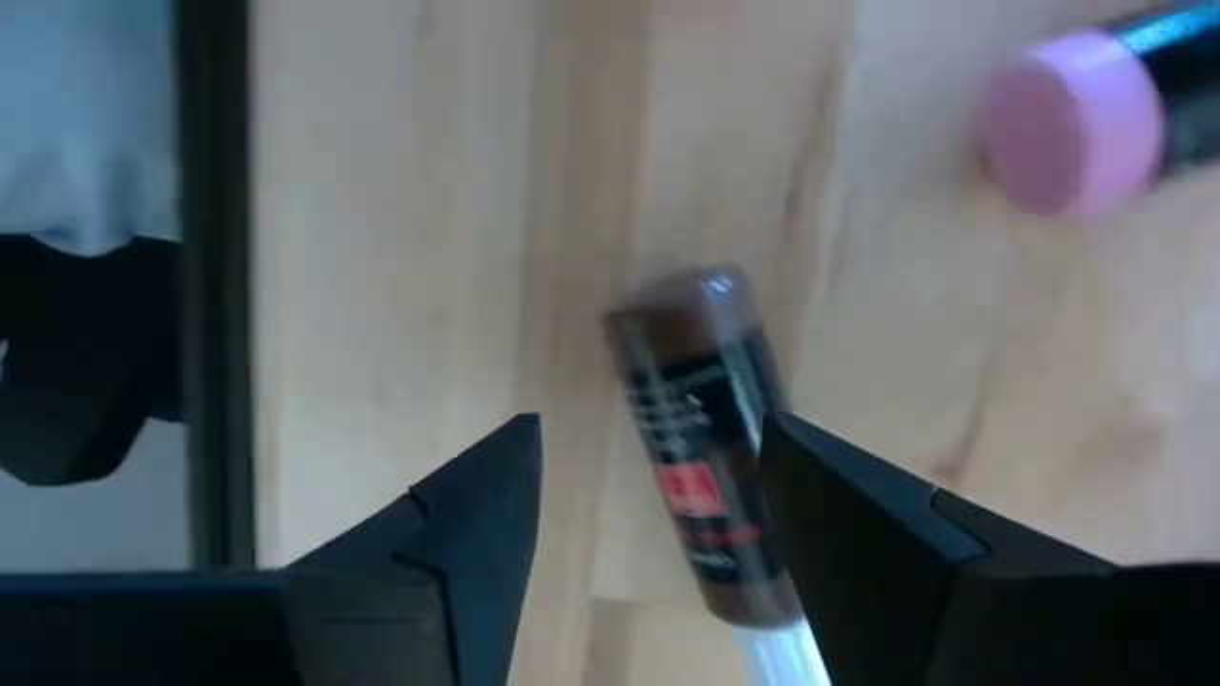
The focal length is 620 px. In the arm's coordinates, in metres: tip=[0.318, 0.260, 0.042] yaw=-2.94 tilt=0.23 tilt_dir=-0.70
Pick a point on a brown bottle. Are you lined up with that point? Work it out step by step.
Brown bottle: at (683, 330)
Going straight down, the gripper lands at: (670, 415)
Gap right in the image ≈ 0.002 m
Gap up in the image ≈ 0.018 m
Image right, in the arm's axes = (cos(yaw), sin(yaw)) = (cos(-2.94), sin(-2.94)) = (-0.980, -0.200)
Image up, in the arm's axes = (-sin(yaw), cos(yaw)) = (0.200, -0.980)
Move = gap right · image right + gap up · image up = 0.002 · (-0.980, -0.200) + 0.018 · (0.200, -0.980) = (0.002, -0.018) m
Goal = tip + move = (0.318, 0.260) + (0.002, -0.018) = (0.320, 0.242) m
Distance to move = √(0.002² + (-0.018)²) = 0.018 m
Lined up (within 0.02 m)? 0.018 < 0.02, so yes
